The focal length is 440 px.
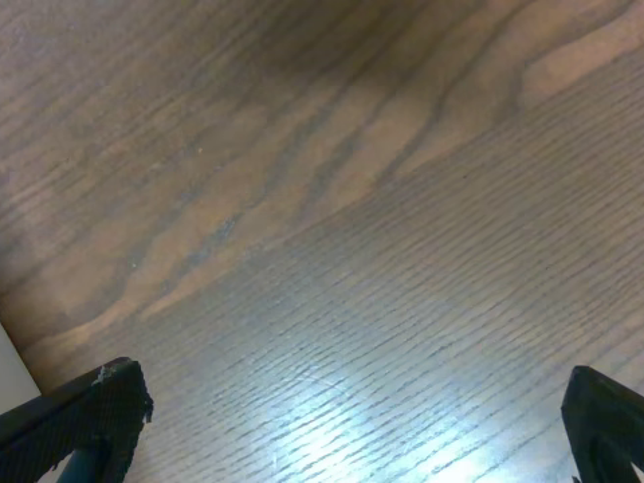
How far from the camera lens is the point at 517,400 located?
0.217 metres

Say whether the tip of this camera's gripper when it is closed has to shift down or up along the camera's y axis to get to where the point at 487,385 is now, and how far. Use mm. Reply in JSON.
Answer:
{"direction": "down", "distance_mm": 40}

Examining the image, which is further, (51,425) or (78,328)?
(78,328)

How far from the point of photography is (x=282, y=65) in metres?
0.213

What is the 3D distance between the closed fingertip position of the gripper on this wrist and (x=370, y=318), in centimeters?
12.8

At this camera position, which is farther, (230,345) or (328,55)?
(230,345)

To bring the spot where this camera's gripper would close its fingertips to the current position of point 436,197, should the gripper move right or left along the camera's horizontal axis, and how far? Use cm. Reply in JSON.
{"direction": "right", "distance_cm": 5.1}

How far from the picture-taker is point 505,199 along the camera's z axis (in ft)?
0.681

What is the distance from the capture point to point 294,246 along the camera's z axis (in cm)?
22.1

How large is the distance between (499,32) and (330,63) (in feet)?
0.267

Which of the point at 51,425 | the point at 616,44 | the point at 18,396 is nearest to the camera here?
the point at 51,425

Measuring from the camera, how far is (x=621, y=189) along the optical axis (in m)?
0.201

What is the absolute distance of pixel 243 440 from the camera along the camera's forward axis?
0.235m

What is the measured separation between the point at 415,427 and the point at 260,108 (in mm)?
181

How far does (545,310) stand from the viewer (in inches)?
8.31

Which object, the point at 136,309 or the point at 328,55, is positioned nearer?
the point at 328,55

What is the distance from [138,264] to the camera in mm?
231

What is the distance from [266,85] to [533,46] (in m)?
0.129

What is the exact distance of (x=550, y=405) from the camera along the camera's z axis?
0.708 feet

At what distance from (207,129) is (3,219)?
0.120 meters

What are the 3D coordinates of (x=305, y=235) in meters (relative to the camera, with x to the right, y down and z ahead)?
(-0.008, -0.003, 0.220)

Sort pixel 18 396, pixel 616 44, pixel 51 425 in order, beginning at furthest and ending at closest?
pixel 18 396, pixel 616 44, pixel 51 425

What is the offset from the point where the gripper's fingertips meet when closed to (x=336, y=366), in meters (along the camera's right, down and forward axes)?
(0.002, 0.031, 0.131)

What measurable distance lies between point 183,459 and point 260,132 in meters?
0.180

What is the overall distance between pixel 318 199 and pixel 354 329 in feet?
0.225

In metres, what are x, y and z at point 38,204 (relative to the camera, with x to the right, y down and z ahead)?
(-0.147, -0.019, 0.234)

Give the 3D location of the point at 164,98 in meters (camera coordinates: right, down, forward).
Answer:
(-0.078, -0.071, 0.221)
